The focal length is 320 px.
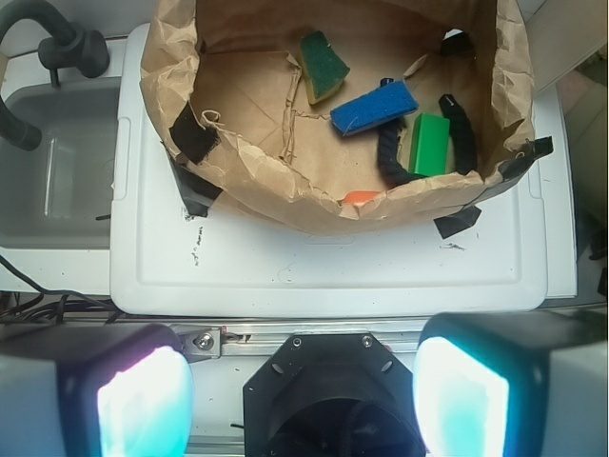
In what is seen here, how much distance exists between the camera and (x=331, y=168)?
11.34 inches

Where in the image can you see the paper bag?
[237,161]

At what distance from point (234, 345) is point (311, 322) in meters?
0.07

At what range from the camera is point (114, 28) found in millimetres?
318

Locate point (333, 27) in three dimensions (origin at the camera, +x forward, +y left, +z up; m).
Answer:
(0.288, -0.042, 0.195)

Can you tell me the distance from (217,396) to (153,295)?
0.11m

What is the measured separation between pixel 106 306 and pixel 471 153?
0.37 metres

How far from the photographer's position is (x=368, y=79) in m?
0.29

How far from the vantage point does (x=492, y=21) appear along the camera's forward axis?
7.67 inches

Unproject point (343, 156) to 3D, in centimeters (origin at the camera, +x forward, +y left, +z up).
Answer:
(28.8, -4.9, 7.0)

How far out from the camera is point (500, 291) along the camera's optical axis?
0.27m

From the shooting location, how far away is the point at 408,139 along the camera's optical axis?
0.29 meters

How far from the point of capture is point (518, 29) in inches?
7.33

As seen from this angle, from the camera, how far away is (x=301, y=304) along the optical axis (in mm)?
280

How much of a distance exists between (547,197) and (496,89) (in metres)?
0.15
